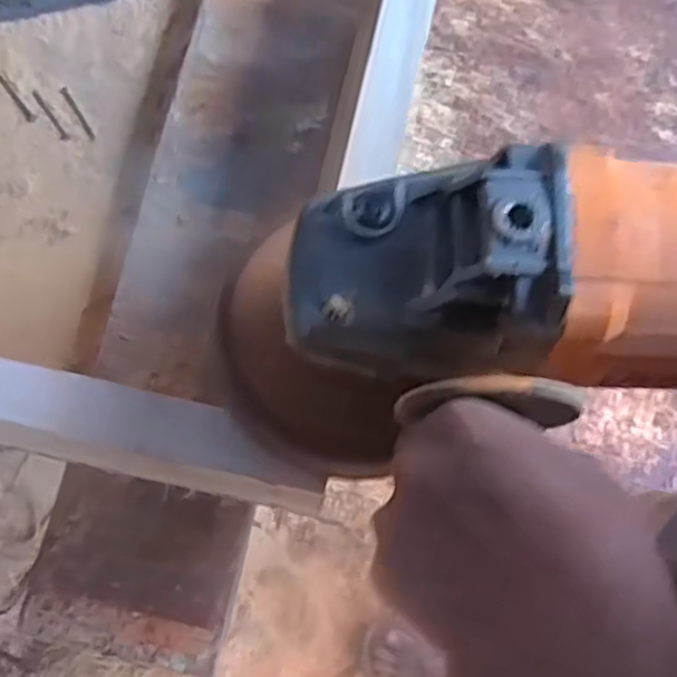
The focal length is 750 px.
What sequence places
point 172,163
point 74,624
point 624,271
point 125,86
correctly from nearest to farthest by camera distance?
1. point 624,271
2. point 74,624
3. point 172,163
4. point 125,86

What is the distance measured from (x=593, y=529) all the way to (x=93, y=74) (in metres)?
0.53

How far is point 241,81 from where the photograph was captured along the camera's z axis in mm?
572

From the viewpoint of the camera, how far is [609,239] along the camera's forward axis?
292 mm

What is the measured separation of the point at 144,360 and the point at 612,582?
350mm

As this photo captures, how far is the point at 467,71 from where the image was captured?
65.27 inches

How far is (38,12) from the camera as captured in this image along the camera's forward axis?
62.1cm

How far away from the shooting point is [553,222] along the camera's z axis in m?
0.29

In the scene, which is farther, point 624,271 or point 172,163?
point 172,163

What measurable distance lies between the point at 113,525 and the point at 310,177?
0.903ft

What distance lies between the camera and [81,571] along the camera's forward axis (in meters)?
0.44

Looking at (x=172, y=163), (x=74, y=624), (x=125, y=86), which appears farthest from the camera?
(x=125, y=86)

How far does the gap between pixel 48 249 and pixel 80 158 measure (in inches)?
2.97

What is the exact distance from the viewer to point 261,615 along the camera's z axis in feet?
4.06

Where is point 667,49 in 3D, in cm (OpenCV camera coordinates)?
(66.3, -57.4, 169.5)

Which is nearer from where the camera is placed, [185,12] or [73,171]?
[73,171]

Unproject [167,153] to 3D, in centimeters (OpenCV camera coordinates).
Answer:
(-12.0, -12.6, 53.9)

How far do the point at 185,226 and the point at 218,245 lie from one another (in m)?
0.03

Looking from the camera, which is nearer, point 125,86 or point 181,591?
point 181,591

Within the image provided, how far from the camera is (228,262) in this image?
20.43 inches

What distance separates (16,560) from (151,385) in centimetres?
93.4

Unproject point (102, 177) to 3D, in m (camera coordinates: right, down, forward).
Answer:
(-0.177, -0.117, 0.571)

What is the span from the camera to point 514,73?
166.2 centimetres
